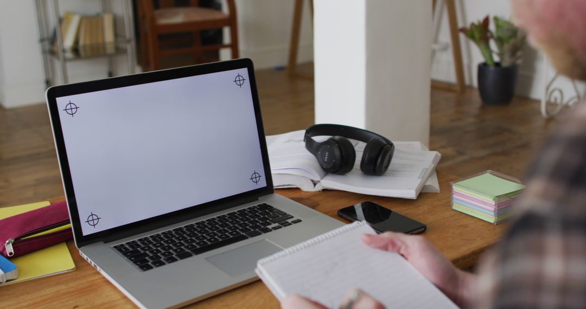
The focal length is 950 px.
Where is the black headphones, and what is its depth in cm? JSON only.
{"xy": [345, 151], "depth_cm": 162.3}
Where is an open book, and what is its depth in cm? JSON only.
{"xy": [356, 181], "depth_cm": 162.2}
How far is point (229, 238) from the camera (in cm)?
143.2
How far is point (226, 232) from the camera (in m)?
1.452
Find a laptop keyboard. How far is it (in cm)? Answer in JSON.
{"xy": [204, 236], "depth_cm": 143.8}
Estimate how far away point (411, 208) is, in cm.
155.8
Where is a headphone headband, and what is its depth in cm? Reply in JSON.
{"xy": [342, 132], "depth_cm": 173.6}
